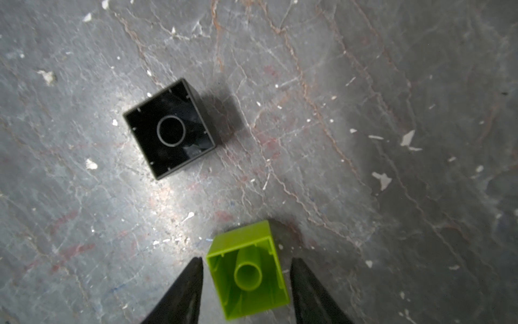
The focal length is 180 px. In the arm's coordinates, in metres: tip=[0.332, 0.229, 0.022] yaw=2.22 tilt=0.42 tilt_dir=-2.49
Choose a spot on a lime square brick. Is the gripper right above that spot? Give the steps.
Lime square brick: pixel (248, 270)
Where the gripper would land: (251, 266)
Offset right in the image ≈ -0.001 m
Offset up in the image ≈ -0.003 m
Image right, in the arm's axes = (cos(yaw), sin(yaw)) = (cos(2.22), sin(2.22)) = (-0.605, 0.797)
Image up, in the arm's axes = (-sin(yaw), cos(yaw)) = (-0.797, -0.605)
Move = offset right × image right + offset up × image up = -0.001 × (-0.605, 0.797) + (-0.003) × (-0.797, -0.605) = (0.003, 0.001) m
New position = tip + move = (0.332, 0.229) + (0.003, 0.001) = (0.335, 0.230) m
Distance to move = √(0.003² + 0.001²) = 0.003 m
Lined up (within 0.02 m)? 0.003 < 0.02, so yes
